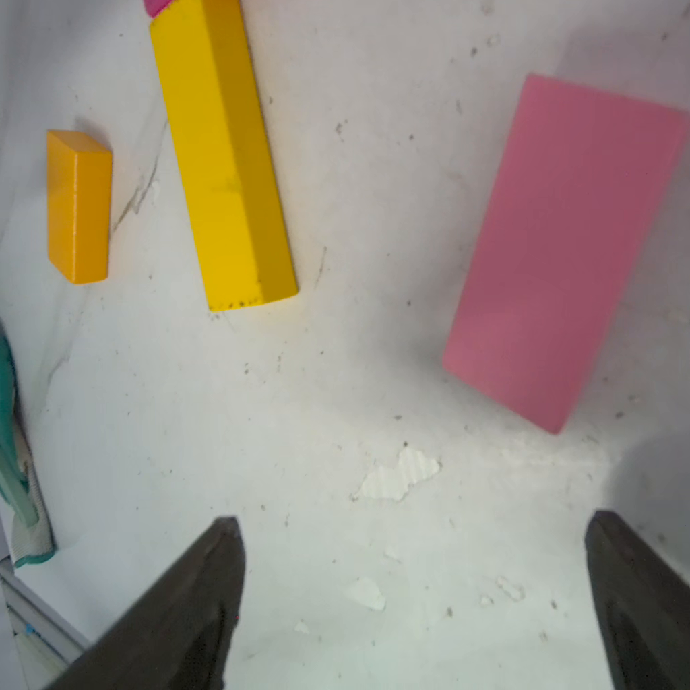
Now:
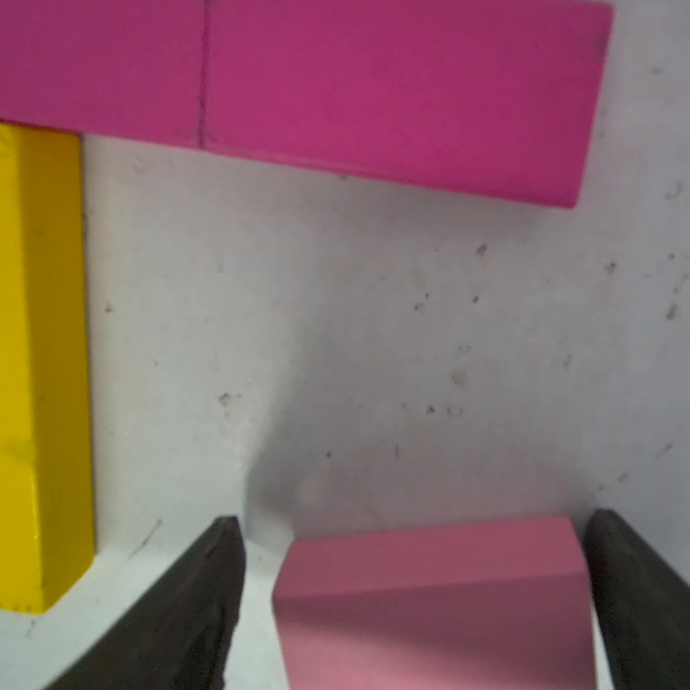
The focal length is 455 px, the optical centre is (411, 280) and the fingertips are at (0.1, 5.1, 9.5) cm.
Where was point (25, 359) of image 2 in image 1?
[225, 122]
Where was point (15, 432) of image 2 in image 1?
[228, 173]
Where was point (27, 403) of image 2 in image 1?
[230, 151]
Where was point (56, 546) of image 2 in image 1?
[264, 259]
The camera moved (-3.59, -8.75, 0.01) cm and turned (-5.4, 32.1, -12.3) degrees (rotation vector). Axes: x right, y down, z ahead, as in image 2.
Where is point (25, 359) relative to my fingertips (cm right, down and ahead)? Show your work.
Match in image 1: (225, 122)
Lens distortion: small
Without the rotation = (225, 122) rotated by (5.4, -32.1, 12.3) degrees = (-164, -133)
Shift in y = -133 - 359 = -492 px
Pixels from centre = -133 - 280 = -413 px
Depth = (focal length * move down - pixels from centre * move ahead) / shift = (455 * (-8.75) - (-413) * 0.01) / (-492) = (-3981.25 - (-4.13)) / (-492) = -3977.12 / (-492) = 8.1 cm
Right of the camera = (x - centre x) * depth / focal length = (25 - 411) * 8.1 / 455 = -6.9 cm
Down from the camera = (y - centre y) * depth / focal length = (359 - 280) * 8.1 / 455 = 1.4 cm
From the fingertips = (right, down, depth) - fingertips = (-6.9, 1.4, 8.1) - (0.1, 5.1, 9.5) = (-7.0, -3.7, -1.4) cm
Would the fingertips close on that exact spot? no
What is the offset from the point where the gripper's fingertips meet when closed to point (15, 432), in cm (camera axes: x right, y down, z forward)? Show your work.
Match in image 1: (228, 173)
Lens distortion: small
Without the rotation = (228, 173) rotated by (5.4, -32.1, 12.3) degrees = (-172, -47)
Shift in y = -47 - 432 = -479 px
Pixels from centre = -47 - 280 = -327 px
Depth = (focal length * move down - pixels from centre * move ahead) / shift = (455 * (-8.75) - (-327) * 0.01) / (-479) = (-3981.25 - (-3.27)) / (-479) = -3977.98 / (-479) = 8.3 cm
Right of the camera ≈ -7.3 cm
Down from the camera ≈ 2.6 cm
From the fingertips = (right, down, depth) - fingertips = (-7.3, 2.6, 8.3) - (0.1, 5.1, 9.5) = (-7.4, -2.5, -1.2) cm
Would the fingertips close on that exact spot? no
